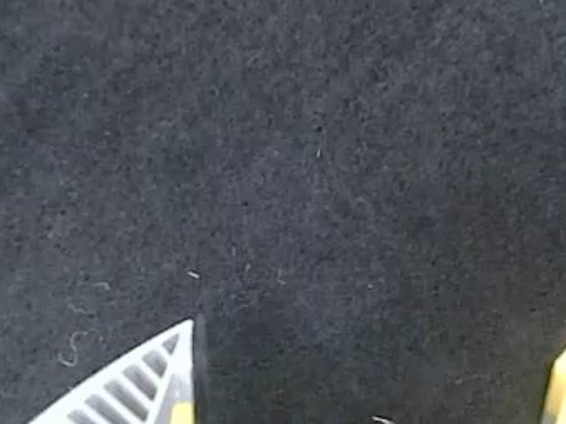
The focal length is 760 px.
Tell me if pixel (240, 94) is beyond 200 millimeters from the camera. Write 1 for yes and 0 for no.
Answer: 0
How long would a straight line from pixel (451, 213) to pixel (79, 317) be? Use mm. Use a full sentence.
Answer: The distance separating pixel (451, 213) and pixel (79, 317) is roughly 79 millimeters.
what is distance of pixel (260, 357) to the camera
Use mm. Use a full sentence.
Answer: Pixel (260, 357) has a depth from the camera of 150 millimeters.
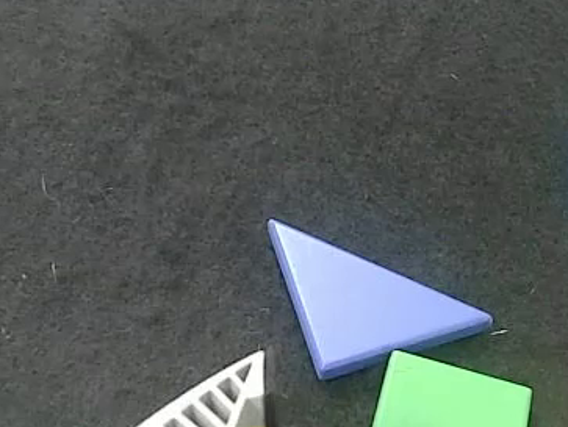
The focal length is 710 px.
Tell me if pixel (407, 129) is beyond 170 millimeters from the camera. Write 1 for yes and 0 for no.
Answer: 1
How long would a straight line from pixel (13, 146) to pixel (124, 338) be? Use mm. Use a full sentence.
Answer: The distance separating pixel (13, 146) and pixel (124, 338) is roughly 76 millimeters.
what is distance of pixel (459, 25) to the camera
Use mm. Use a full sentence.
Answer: Pixel (459, 25) has a depth from the camera of 248 millimeters.
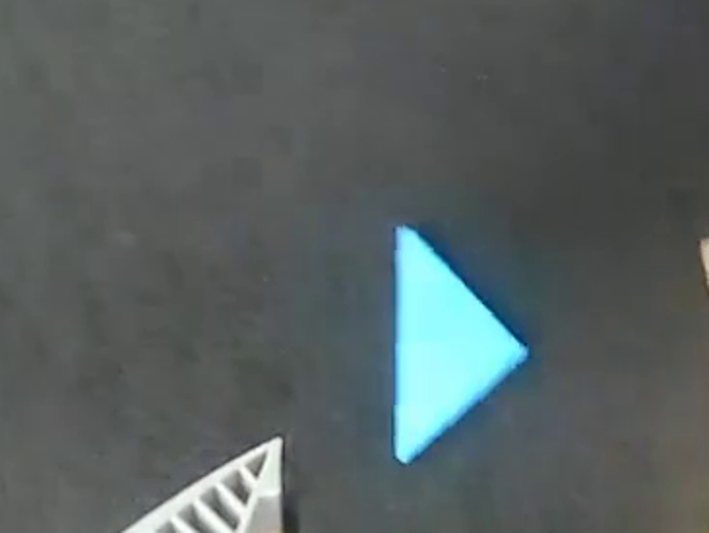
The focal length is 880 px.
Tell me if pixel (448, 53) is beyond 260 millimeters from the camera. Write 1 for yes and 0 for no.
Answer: 0
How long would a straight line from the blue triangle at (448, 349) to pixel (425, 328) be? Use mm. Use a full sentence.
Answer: The distance separating the blue triangle at (448, 349) and pixel (425, 328) is roughly 6 millimeters.
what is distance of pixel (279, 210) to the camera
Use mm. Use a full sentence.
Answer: Pixel (279, 210) has a depth from the camera of 185 millimeters.
